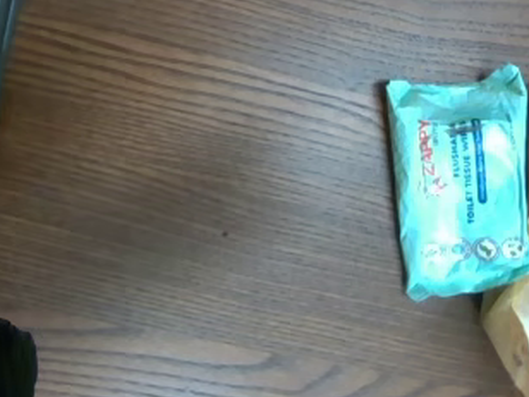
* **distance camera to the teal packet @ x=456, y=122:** 30.6 cm
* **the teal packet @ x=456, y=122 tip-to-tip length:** 11.9 cm
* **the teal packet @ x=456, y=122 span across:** 6.9 cm
